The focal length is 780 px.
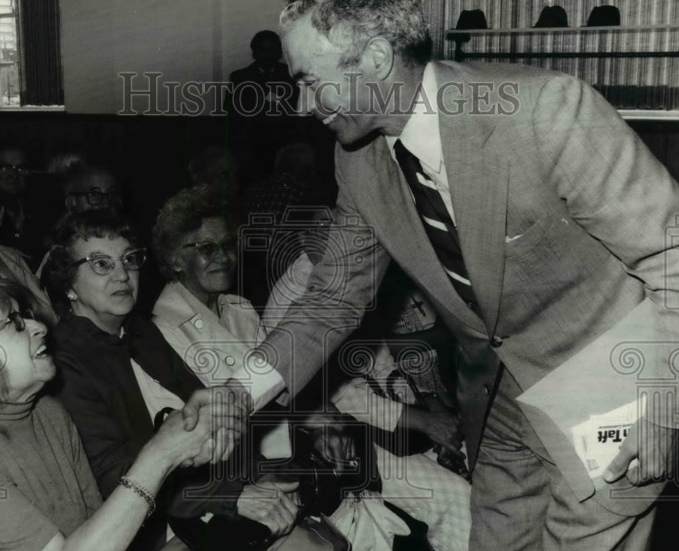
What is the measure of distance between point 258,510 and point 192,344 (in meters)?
0.56

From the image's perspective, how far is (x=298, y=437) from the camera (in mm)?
2124

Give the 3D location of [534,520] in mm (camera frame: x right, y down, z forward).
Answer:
(384, 483, 1558)

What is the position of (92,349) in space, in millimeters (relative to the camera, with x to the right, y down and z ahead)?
(-582, 173, 1823)

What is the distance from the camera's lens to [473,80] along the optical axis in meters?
1.27

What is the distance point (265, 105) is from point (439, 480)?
212 cm

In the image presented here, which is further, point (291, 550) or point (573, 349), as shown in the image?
point (291, 550)

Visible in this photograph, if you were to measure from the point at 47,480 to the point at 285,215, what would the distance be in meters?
1.77

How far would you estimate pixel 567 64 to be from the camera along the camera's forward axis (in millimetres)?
4587

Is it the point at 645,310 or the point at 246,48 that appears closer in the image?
the point at 645,310

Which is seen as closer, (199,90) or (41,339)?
(41,339)

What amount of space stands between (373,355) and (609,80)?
9.00 feet

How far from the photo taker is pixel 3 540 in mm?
1205

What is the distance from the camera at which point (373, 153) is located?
148cm

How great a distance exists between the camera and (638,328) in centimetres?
129

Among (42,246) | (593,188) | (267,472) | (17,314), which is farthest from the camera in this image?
(42,246)

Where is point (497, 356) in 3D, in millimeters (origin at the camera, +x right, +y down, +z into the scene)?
(283, 146, 1417)

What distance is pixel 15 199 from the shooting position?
2929 mm

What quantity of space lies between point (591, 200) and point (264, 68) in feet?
7.19

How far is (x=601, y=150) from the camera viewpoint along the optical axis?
116 centimetres

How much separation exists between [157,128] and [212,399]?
2728mm

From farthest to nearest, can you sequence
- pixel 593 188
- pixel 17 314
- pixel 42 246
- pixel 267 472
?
1. pixel 42 246
2. pixel 267 472
3. pixel 17 314
4. pixel 593 188

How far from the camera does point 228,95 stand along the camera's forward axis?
324 centimetres
